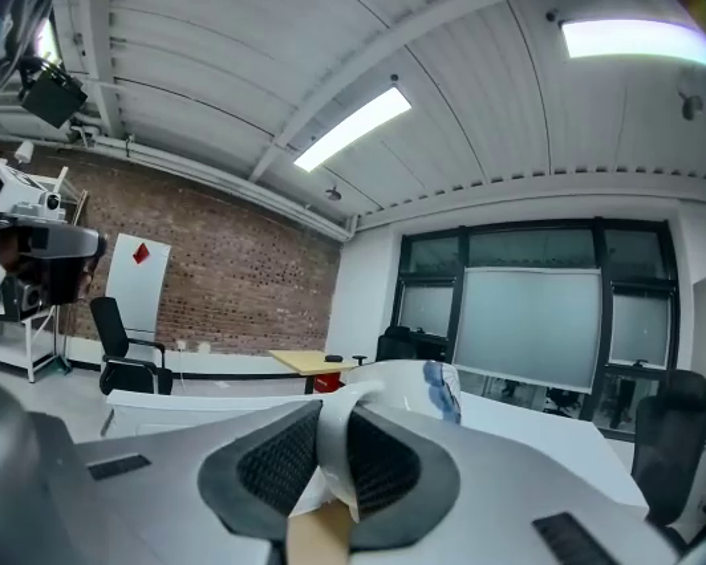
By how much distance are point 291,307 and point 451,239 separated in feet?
8.811

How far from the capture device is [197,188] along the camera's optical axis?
213.1cm

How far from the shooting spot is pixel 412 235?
325.3cm

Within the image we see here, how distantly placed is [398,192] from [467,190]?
2.980 ft

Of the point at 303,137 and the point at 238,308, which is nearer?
the point at 303,137

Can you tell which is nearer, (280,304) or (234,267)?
(234,267)

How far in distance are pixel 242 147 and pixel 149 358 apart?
2619 mm

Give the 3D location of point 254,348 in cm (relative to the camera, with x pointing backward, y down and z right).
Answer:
(-268.6, 97.1, -147.1)

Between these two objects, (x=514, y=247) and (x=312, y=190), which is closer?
(x=514, y=247)

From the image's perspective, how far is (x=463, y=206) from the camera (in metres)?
2.339

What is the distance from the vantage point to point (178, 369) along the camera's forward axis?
1889 mm

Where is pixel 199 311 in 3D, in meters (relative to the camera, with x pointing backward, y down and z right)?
(-2.172, 0.341, -1.985)

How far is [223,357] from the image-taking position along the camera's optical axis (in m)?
2.342

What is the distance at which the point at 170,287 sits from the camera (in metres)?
1.920

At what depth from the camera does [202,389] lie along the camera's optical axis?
1847 millimetres

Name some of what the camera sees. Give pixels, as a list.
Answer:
- white cup [408, 381]

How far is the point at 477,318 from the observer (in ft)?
7.622

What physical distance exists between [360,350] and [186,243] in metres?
2.919
